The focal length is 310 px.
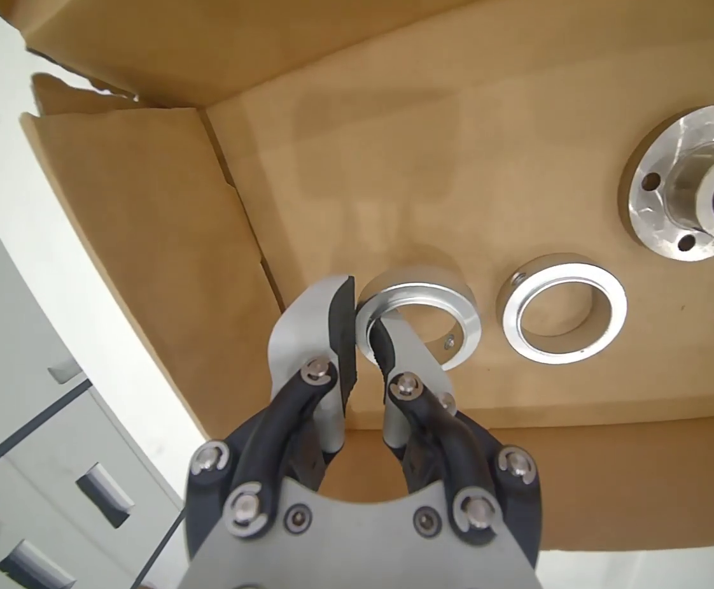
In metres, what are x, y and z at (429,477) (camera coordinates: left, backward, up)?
(-0.018, -0.074, -0.046)

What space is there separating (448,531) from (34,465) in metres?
0.598

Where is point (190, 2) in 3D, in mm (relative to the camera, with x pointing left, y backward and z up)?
(46, -81, 81)

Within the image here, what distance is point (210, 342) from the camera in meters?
0.132

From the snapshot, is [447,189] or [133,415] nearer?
[447,189]

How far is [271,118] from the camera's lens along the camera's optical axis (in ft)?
0.437

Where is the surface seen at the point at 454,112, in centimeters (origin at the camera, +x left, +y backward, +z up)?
(-3.8, -11.8, 7.0)

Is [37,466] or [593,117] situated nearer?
[593,117]

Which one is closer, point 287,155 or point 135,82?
point 135,82

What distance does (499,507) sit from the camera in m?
0.059

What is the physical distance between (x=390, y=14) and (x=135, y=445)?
69.1 cm

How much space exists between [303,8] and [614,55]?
0.347 ft

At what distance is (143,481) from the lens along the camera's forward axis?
1.706 feet

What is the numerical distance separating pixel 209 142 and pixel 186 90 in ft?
0.070

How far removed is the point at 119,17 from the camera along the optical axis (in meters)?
0.079

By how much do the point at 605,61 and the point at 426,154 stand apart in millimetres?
68

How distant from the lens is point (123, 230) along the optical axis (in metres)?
0.107

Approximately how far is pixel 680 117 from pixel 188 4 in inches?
6.32

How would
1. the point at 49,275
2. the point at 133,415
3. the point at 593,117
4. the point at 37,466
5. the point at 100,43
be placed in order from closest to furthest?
the point at 100,43
the point at 593,117
the point at 49,275
the point at 133,415
the point at 37,466

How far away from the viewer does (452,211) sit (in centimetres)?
13.2

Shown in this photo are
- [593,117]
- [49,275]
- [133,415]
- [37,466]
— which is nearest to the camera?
[593,117]

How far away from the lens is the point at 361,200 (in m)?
0.139

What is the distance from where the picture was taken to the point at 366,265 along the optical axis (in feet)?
0.496
